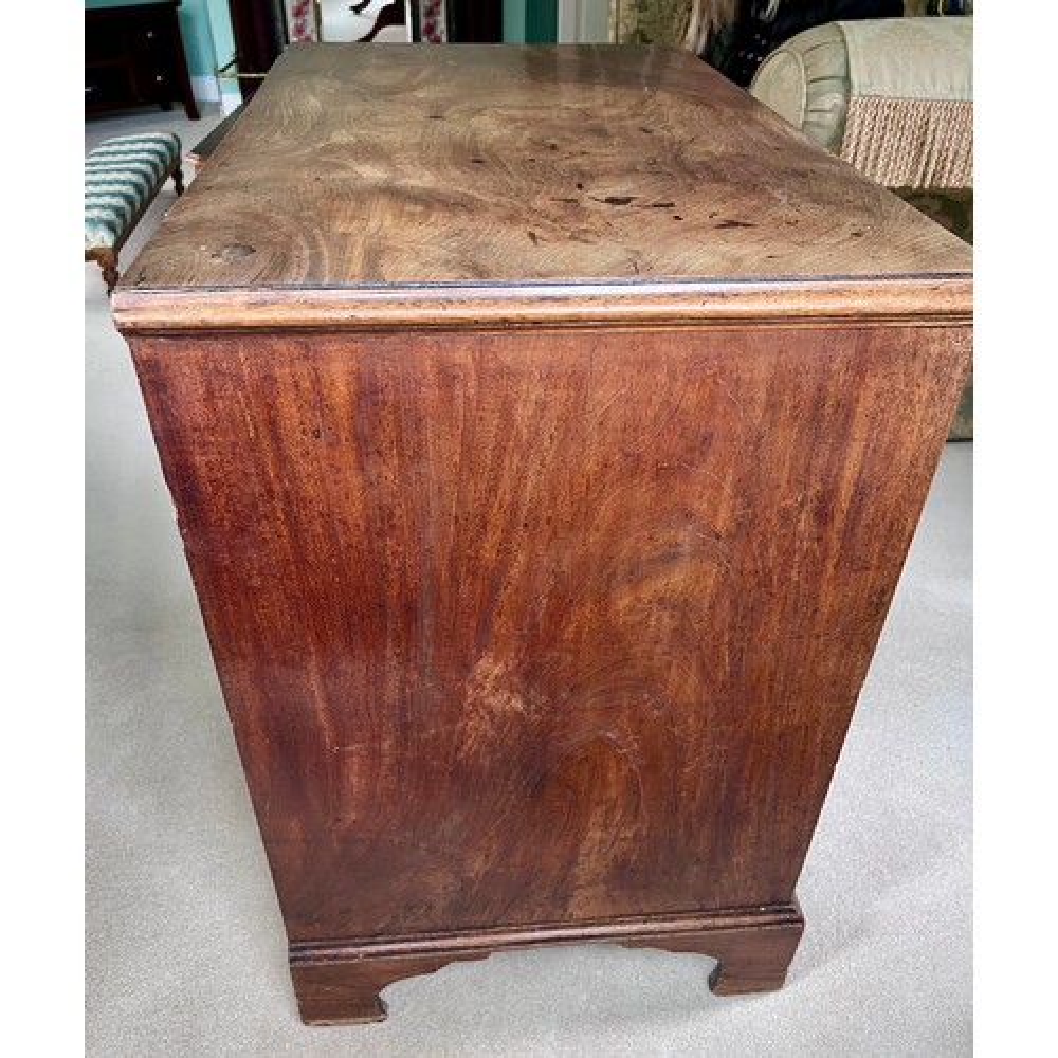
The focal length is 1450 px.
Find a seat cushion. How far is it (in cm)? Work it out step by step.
Position in the image: (123, 183)
Edges: (85, 248), (159, 132)
Size in the image = √((159 - 85)² + (248 - 132)²) = 138 px
Physical size ≈ 33.0 cm
Depth = focal length × physical size / size in the image = 1450 × 33.0 / 138 = 346.7 cm
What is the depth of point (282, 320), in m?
1.256
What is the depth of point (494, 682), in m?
1.499
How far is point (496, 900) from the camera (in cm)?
171.3
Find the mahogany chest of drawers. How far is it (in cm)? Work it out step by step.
Position in the image: (538, 494)
Edges: (530, 53), (546, 942)
Size in the image = √((546 - 530)² + (942 - 53)²) = 889 px
Physical size ≈ 87.5 cm
Depth = focal length × physical size / size in the image = 1450 × 87.5 / 889 = 142.7 cm
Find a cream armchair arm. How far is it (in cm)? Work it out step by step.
Position in the image: (883, 96)
Edges: (764, 60), (972, 125)
Size in the image = √((972 - 764)² + (125 - 60)²) = 218 px
Physical size ≈ 31.2 cm
Depth = focal length × physical size / size in the image = 1450 × 31.2 / 218 = 207.5 cm
